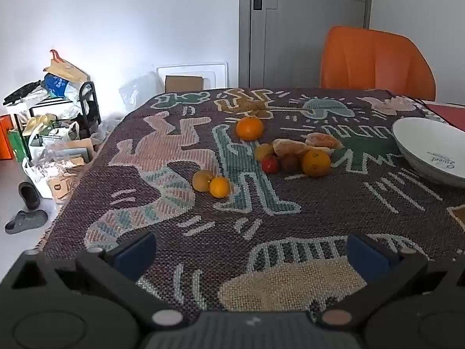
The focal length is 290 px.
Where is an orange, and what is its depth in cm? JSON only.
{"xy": [250, 128], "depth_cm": 44.5}
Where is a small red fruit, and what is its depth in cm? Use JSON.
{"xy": [270, 165], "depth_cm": 37.6}
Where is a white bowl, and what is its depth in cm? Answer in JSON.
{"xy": [442, 153], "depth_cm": 43.3}
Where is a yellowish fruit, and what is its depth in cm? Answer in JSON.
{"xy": [218, 186], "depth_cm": 32.9}
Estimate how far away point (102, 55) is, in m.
1.627
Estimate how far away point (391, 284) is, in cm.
7.0
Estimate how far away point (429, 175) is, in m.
0.357
